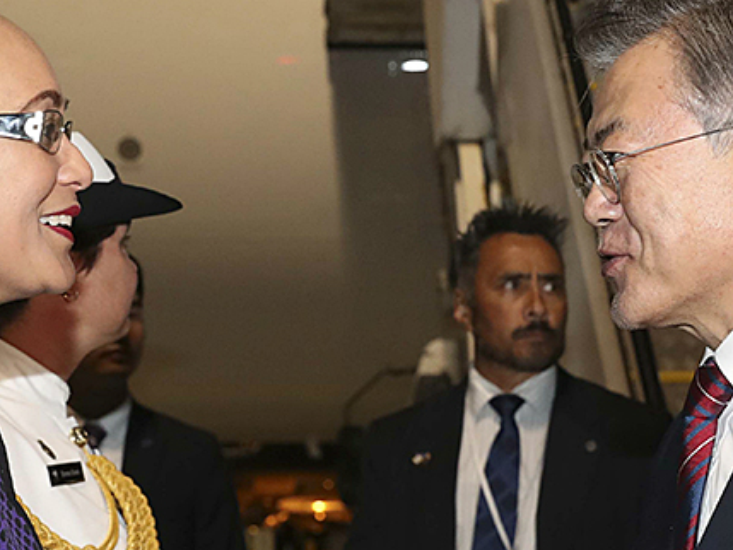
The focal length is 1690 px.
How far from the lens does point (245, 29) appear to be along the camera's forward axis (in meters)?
7.57

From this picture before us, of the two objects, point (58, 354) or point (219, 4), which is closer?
point (58, 354)

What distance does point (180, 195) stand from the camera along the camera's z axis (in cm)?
783

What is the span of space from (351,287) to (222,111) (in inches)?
41.7

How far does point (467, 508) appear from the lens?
11.1 feet

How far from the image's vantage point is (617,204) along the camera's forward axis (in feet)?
5.54

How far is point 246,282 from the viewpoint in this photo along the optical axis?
26.1 feet

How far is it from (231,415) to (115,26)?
7.24 ft

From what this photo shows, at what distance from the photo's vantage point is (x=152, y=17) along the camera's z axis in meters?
7.60

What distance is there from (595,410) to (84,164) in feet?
6.27

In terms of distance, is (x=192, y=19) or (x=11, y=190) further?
(x=192, y=19)

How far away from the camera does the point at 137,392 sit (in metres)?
8.60

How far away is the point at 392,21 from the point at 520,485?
444 cm

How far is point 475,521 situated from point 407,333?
4813mm

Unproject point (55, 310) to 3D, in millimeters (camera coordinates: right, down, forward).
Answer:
(-464, 53, 2530)

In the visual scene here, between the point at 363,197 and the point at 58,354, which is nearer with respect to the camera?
the point at 58,354

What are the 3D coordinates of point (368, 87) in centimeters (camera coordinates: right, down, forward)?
(1, -85, 767)

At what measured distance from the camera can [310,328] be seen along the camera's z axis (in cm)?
823

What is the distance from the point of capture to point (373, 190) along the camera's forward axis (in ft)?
25.5

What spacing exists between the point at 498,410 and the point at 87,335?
3.75ft

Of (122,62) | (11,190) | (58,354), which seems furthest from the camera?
(122,62)

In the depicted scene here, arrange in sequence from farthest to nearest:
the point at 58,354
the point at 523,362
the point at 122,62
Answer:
the point at 122,62, the point at 523,362, the point at 58,354

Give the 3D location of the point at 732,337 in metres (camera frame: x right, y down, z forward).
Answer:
(0.35, 0.06, 1.62)
